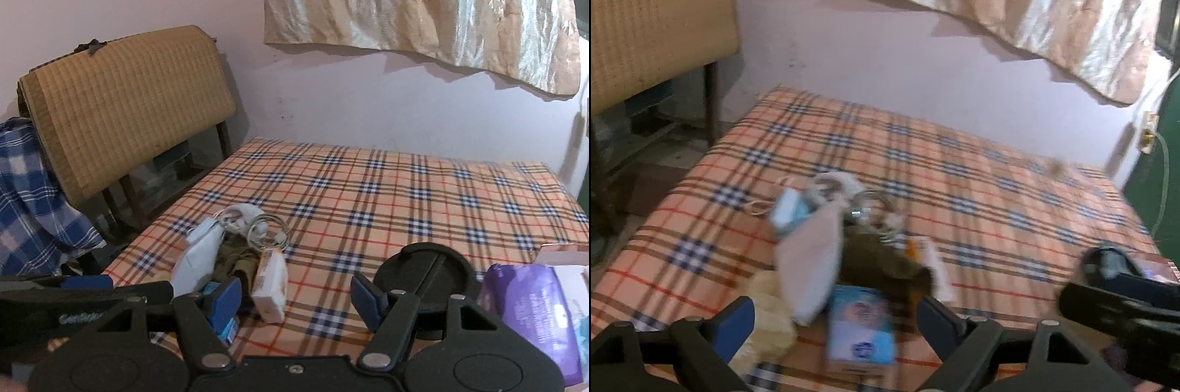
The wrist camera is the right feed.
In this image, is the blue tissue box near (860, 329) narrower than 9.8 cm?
yes
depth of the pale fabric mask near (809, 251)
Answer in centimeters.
around 26.5 cm
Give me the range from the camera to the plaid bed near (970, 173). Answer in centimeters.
around 51.8 cm
